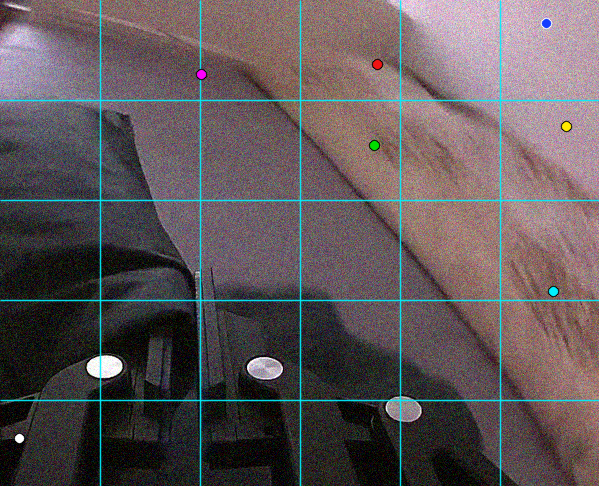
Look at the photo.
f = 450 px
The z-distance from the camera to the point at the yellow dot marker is four feet.
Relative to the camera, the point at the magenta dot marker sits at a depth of five feet.
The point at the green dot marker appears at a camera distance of four feet.
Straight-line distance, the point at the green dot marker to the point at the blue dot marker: three feet.
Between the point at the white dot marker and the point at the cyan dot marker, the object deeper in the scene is the point at the cyan dot marker.
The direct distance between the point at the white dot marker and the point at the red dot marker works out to six feet.
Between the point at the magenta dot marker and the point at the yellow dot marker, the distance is five feet.
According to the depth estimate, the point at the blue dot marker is four feet from the camera.
